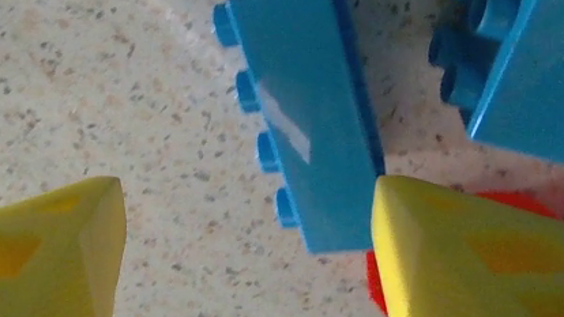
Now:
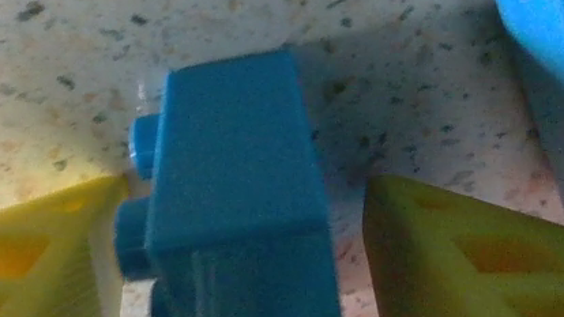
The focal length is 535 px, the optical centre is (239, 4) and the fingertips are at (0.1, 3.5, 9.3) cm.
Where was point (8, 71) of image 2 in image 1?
out of view
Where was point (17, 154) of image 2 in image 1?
[161, 18]
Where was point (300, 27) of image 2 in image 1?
out of view
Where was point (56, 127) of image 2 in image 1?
out of view
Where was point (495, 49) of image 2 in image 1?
out of view
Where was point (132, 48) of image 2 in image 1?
out of view
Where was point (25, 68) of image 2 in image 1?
out of view
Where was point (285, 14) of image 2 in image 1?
out of view
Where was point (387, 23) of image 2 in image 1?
out of view
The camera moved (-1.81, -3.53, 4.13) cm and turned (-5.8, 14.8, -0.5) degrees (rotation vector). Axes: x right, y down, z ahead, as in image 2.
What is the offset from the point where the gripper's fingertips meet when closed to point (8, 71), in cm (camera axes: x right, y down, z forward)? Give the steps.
Match in image 1: out of view, so can't triangulate
Depth by eye ≈ 8.0 cm
Right of the camera = (x − centre x) × depth ÷ focal length = (8 − 239) × 8.0 ÷ 535 = -3.5 cm
Down from the camera = (y − centre y) × depth ÷ focal length = (71 − 4) × 8.0 ÷ 535 = 1.0 cm
Offset = (right, down, depth) − fingertips = (-3.5, 1.0, 8.0) − (0.1, 3.5, 9.3) = (-3.6, -2.5, -1.3) cm
Between the fingers? no
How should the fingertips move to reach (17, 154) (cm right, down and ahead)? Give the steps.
Match in image 1: (161, 18)
Lens distortion: small
Without the rotation = (161, 18) rotated by (5.8, -14.8, 0.5) degrees = (10, -39)
Disparity in y = -39 − 154 = -193 px
Pixels from centre = -39 − 4 = -43 px
Depth = (focal length × move down − pixels from centre × move ahead) ÷ disparity = (535 × (-3.53) − (-43) × 4.13) ÷ (-193) = (-1888.55 − (-177.59)) ÷ (-193) = -1710.96 ÷ (-193) = 8.9 cm
Right of the camera = (x − centre x) × depth ÷ focal length = (17 − 239) × 8.9 ÷ 535 = -3.7 cm
Down from the camera = (y − centre y) × depth ÷ focal length = (154 − 4) × 8.9 ÷ 535 = 2.5 cm
Offset = (right, down, depth) − fingertips = (-3.7, 2.5, 8.9) − (0.1, 3.5, 9.3) = (-3.8, -1.0, -0.4) cm
Between the fingers? maybe
